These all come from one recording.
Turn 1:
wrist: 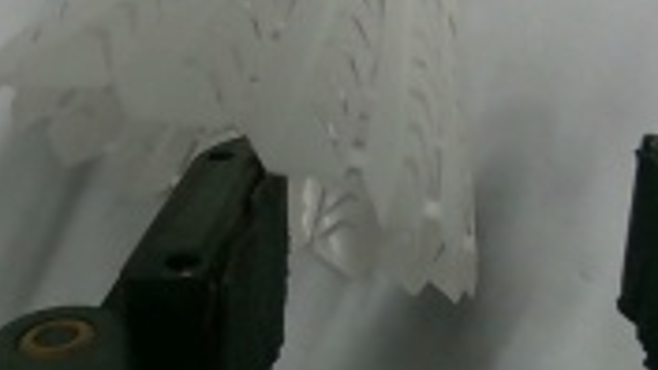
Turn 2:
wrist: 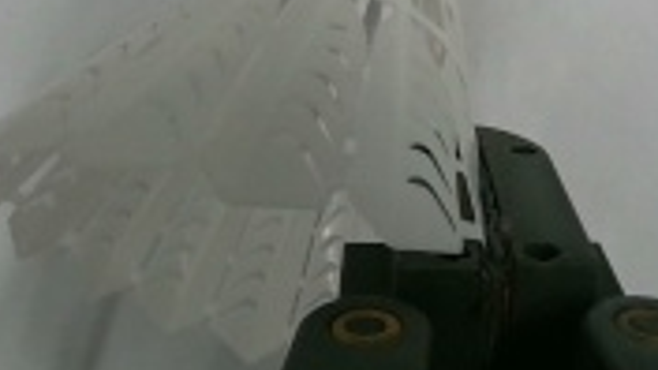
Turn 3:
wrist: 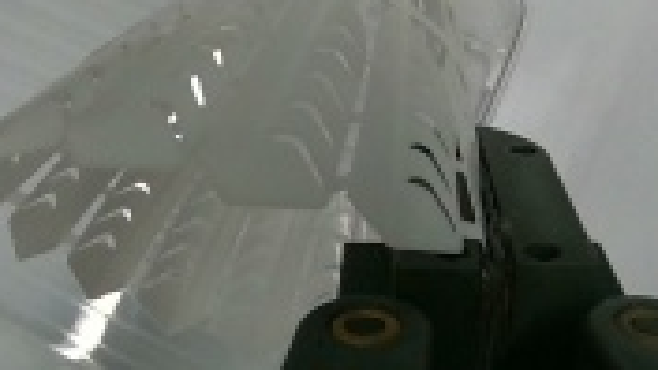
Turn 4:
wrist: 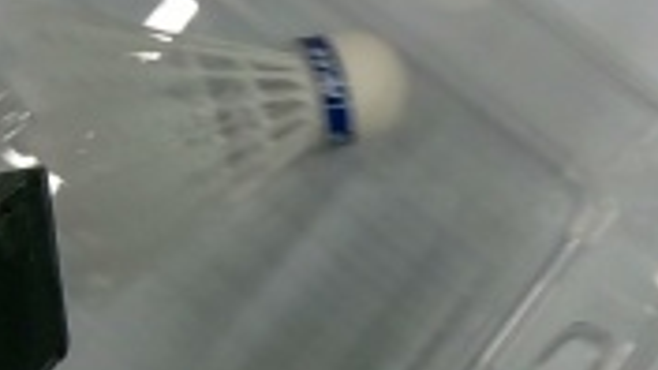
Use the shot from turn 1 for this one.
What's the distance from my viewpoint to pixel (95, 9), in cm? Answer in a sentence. It's about 8.9 cm away.
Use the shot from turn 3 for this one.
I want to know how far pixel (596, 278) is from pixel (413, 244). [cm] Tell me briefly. Just about 2.0 cm.
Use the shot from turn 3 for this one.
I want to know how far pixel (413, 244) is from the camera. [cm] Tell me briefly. Roughly 8.8 cm.
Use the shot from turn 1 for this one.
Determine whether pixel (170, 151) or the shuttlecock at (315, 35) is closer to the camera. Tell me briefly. Closer: the shuttlecock at (315, 35)
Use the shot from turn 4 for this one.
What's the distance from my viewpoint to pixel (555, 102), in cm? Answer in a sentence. That's 19.6 cm.
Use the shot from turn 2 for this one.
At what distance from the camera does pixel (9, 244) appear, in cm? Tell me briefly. Maybe 15.6 cm.
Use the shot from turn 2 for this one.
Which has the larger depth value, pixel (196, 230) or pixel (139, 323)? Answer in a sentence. Pixel (139, 323) is the more distant one.
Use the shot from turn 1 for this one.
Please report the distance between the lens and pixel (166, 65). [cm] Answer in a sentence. I'd say 8.1 cm.
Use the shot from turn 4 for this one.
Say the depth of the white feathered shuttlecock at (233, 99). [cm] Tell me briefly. Somewhere near 19.7 cm.
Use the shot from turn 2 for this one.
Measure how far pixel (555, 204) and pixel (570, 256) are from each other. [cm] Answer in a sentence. That's roughly 1.2 cm.
